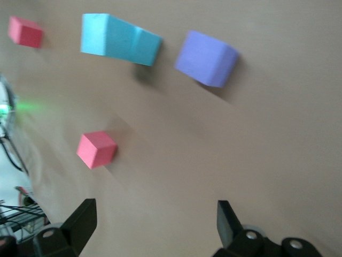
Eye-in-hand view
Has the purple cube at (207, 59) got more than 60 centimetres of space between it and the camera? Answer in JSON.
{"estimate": false}
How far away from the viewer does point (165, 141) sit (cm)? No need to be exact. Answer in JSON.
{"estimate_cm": 42}
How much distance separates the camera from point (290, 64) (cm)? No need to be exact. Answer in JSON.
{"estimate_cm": 29}
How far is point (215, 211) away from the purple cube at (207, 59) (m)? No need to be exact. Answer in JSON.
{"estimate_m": 0.26}
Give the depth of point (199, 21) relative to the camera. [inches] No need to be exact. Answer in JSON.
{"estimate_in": 14}
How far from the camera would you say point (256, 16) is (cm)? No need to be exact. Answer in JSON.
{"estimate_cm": 30}
